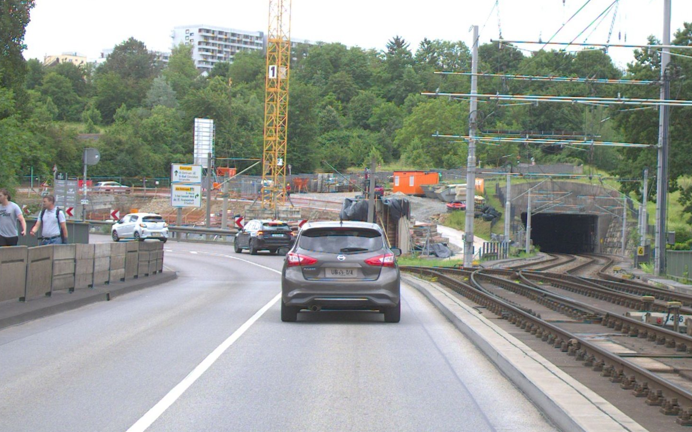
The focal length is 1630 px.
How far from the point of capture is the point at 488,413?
41.8ft

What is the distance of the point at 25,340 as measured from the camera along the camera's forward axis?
63.2 feet

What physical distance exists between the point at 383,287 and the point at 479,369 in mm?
6454

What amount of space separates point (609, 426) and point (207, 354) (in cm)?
794

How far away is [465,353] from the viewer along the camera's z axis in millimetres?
18623

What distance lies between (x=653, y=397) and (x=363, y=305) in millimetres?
9096

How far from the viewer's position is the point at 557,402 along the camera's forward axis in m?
12.8

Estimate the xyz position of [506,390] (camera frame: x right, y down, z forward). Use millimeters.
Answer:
(1439, 1550, 14536)

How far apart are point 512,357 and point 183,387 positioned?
403 cm

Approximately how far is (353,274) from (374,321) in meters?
1.42

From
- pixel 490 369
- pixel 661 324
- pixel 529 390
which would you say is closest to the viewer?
pixel 529 390

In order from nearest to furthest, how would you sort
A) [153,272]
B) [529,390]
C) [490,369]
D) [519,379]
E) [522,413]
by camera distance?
1. [522,413]
2. [529,390]
3. [519,379]
4. [490,369]
5. [153,272]

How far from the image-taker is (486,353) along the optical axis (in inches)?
738

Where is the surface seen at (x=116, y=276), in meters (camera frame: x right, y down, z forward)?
(-4.47, 1.18, 31.93)

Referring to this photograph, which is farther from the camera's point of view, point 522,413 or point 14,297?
point 14,297

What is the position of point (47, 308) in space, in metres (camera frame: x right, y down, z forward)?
(-4.24, 1.30, 23.26)

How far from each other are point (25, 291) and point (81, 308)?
8.43ft

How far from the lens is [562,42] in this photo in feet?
103

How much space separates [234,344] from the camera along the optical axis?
64.0ft

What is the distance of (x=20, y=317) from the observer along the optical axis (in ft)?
70.4

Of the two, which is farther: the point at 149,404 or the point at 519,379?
the point at 519,379

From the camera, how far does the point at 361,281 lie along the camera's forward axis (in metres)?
23.1

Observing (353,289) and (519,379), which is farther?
(353,289)
